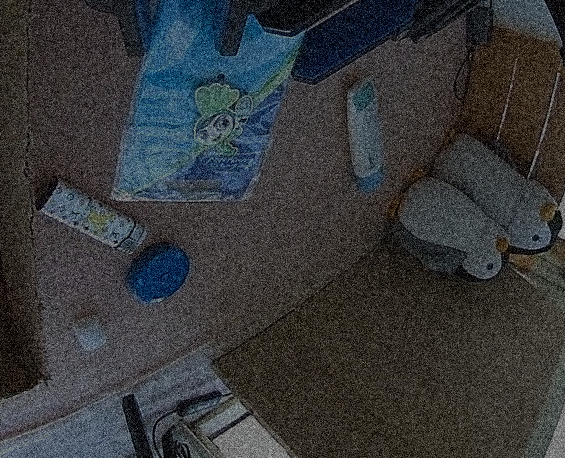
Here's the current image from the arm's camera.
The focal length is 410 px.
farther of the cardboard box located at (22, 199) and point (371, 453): point (371, 453)
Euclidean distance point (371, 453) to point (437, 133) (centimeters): 52.5
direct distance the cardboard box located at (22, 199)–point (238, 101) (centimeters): 9.7
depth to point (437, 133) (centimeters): 69.0
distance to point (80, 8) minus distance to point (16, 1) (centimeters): 6.4
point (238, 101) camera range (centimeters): 13.5
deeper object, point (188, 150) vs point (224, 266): point (224, 266)
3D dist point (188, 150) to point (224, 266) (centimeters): 25.1
